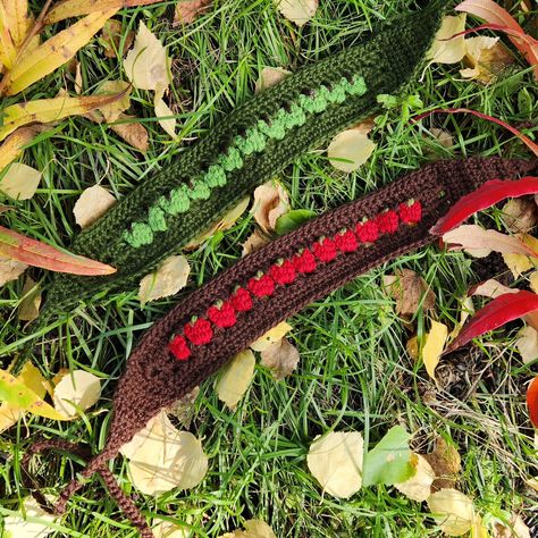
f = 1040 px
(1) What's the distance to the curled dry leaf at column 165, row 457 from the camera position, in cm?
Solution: 78.0 cm.
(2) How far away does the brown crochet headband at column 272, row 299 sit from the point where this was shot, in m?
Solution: 0.796 m.
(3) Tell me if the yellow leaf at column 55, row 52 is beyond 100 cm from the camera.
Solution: No.
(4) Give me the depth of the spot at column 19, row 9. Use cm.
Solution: 75.0 cm.
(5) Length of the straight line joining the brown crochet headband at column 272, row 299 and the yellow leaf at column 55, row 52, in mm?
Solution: 243 mm.
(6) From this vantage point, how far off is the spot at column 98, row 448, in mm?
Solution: 777 mm.
